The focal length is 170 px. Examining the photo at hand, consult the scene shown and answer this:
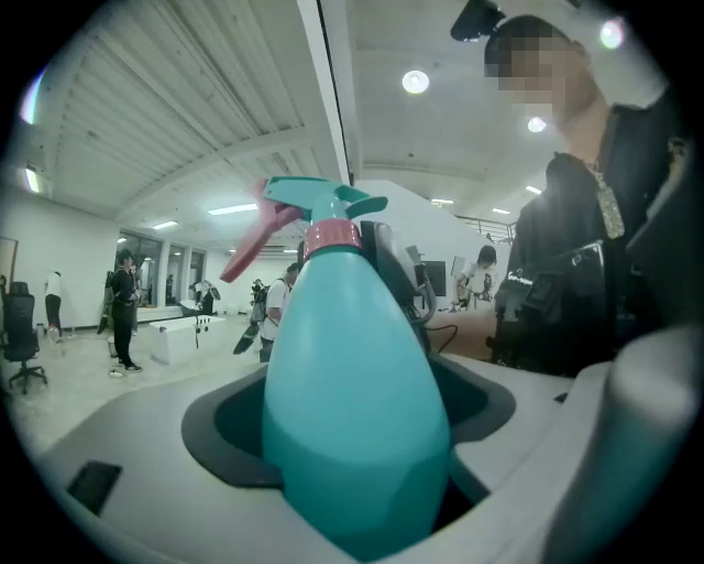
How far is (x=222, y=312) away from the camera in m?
4.18

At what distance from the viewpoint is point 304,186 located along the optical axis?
0.482 feet

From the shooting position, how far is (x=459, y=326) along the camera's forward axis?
0.21 metres

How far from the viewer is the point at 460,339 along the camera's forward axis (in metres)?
0.20

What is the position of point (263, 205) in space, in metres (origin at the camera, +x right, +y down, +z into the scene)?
(-0.095, -0.078, 0.153)

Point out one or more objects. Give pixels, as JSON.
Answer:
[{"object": "pink collar", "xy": [331, 235]}]

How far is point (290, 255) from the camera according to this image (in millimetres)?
4693

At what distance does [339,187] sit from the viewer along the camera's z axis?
0.14m

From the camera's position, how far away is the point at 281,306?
1.33m

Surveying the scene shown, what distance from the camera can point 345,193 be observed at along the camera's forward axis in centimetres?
14.6
